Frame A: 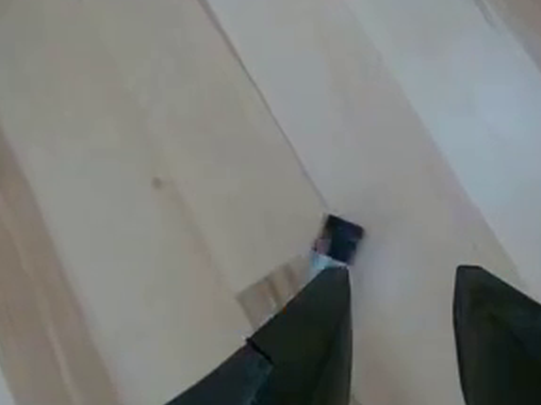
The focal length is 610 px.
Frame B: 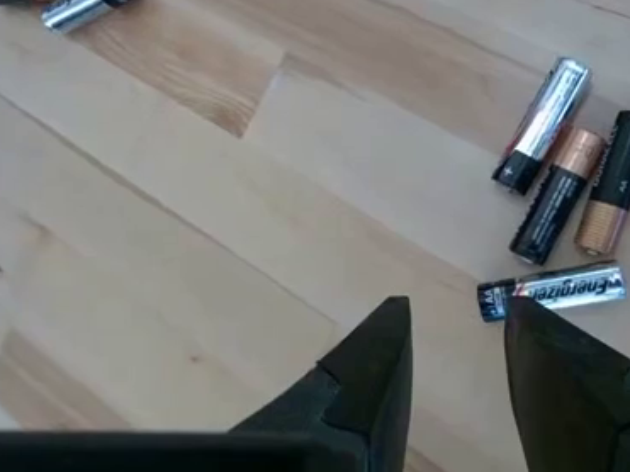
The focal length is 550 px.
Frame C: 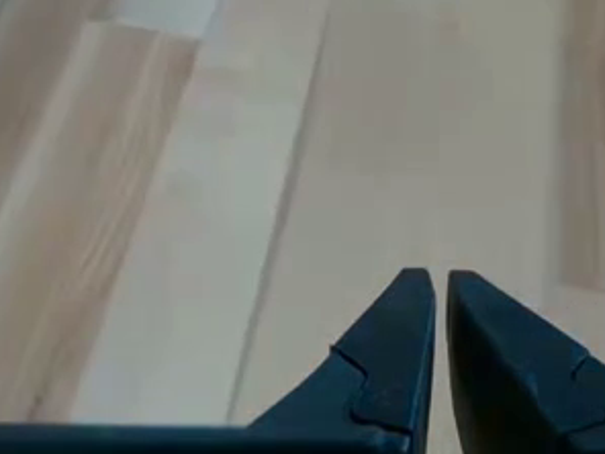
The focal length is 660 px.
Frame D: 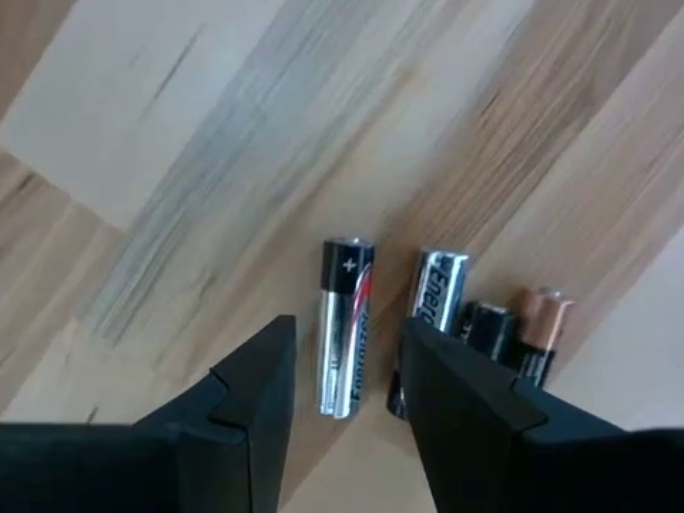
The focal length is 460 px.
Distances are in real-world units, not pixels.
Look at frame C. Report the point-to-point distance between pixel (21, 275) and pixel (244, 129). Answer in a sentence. In the real scene, pixel (21, 275) and pixel (244, 129) are separated by 8.4 centimeters, point to point.
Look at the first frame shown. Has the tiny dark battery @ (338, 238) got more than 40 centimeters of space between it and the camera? Nope
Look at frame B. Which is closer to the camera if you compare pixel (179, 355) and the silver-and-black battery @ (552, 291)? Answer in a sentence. Of pixel (179, 355) and the silver-and-black battery @ (552, 291), the one in front from the camera's view is the silver-and-black battery @ (552, 291).
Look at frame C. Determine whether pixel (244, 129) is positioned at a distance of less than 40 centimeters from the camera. Yep
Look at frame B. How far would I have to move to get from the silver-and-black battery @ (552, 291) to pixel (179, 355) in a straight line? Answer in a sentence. The distance separating the silver-and-black battery @ (552, 291) and pixel (179, 355) is roughly 16.3 centimeters.
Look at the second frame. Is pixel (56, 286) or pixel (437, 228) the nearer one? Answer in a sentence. Between pixel (437, 228) and pixel (56, 286), the nearer to the camera turns out to be pixel (437, 228).
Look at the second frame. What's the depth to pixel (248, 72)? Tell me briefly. From the lens, pixel (248, 72) is about 25.0 centimeters away.
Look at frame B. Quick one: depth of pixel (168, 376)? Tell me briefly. Pixel (168, 376) has a depth from the camera of 25.9 centimeters.
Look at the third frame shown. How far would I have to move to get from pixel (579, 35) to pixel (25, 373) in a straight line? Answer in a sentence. A string stretched from pixel (579, 35) to pixel (25, 373) would measure 22.9 centimeters.
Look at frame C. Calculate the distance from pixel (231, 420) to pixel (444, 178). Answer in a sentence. The actual distance between pixel (231, 420) and pixel (444, 178) is close to 10.4 centimeters.
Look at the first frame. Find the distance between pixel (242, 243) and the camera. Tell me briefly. Along the camera's viewing axis, pixel (242, 243) is 22.0 centimeters out.
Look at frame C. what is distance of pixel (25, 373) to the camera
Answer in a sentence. The estimated depth of pixel (25, 373) from the camera is 20.5 centimeters.
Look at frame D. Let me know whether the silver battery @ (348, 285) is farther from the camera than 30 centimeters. Nope
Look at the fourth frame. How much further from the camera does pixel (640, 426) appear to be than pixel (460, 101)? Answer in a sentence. From the viewpoint, pixel (640, 426) is farther than pixel (460, 101) by approximately 2.5 centimeters.
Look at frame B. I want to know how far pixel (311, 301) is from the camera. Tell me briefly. Pixel (311, 301) appears at a camera distance of 22.9 centimeters.
